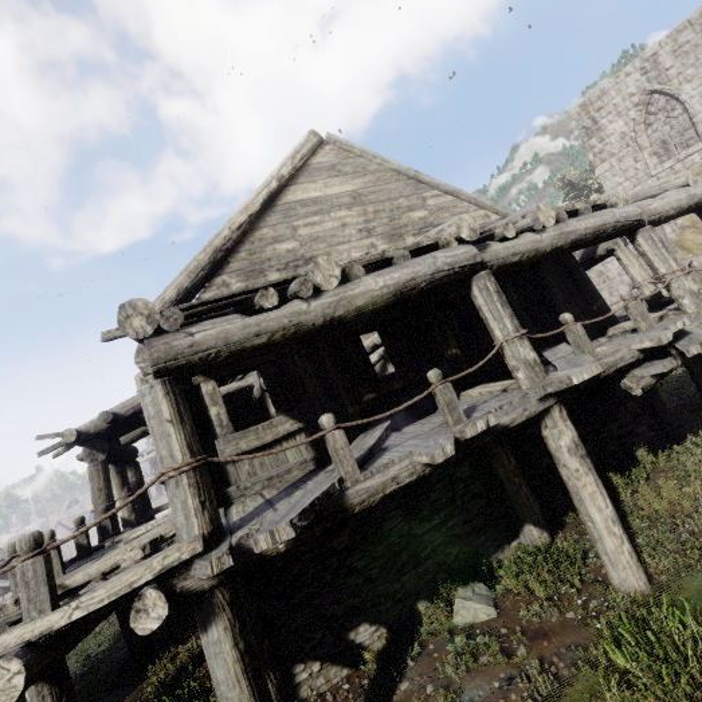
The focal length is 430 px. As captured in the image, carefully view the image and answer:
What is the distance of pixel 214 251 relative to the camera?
7.71 metres

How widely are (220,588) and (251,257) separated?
559 centimetres

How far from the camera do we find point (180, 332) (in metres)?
4.93

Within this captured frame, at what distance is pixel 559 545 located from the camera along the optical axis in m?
6.89

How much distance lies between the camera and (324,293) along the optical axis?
5.53 metres

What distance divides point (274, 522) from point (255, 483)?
265cm

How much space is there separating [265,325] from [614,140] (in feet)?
65.8

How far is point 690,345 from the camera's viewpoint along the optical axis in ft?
20.7

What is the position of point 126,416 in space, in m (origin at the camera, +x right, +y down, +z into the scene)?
(-5.36, 1.58, 10.74)

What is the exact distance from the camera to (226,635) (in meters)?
3.99

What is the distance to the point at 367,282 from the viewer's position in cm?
567

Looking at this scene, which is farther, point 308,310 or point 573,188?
point 573,188

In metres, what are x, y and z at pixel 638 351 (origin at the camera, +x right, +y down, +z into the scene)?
(4.56, 0.00, 6.50)

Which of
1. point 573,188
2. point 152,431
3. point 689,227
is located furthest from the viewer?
point 573,188

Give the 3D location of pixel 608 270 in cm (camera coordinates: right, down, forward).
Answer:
(1302, -408, 2081)

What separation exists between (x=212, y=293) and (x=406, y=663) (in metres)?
6.43

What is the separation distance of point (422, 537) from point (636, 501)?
371 cm

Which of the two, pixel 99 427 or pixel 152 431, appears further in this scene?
pixel 99 427

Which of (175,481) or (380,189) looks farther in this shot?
(380,189)

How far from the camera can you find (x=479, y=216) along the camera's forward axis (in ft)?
31.6

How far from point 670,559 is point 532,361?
3.14m

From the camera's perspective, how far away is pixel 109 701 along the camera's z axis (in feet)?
27.7

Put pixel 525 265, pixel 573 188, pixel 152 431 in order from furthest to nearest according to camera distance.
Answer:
pixel 573 188, pixel 525 265, pixel 152 431
